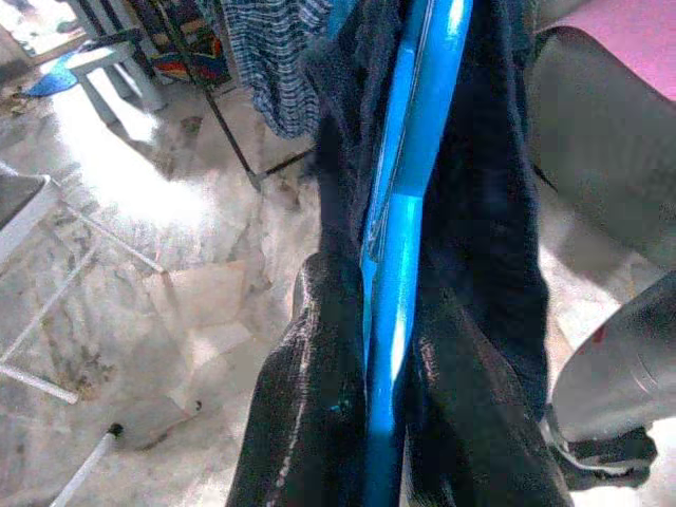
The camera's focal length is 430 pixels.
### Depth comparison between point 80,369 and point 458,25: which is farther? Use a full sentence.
Comparing point 458,25 and point 80,369, the more distant object is point 80,369.

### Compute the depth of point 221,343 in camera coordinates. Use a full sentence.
The distance between the lens and point 221,343 is 103.8 cm.

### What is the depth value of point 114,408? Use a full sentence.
Along the camera's viewing axis, point 114,408 is 99.4 cm out.

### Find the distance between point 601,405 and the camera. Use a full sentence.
Along the camera's viewing axis, point 601,405 is 38.7 cm out.

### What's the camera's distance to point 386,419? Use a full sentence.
The camera is separated from point 386,419 by 6.5 cm.

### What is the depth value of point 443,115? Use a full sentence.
The camera sees point 443,115 at a depth of 7.3 cm.

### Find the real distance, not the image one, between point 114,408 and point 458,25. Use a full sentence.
The real-world distance between point 114,408 and point 458,25 is approximately 114.6 cm.

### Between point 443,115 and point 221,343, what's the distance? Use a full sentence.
Taking depth into account, point 443,115 and point 221,343 are 104.2 cm apart.

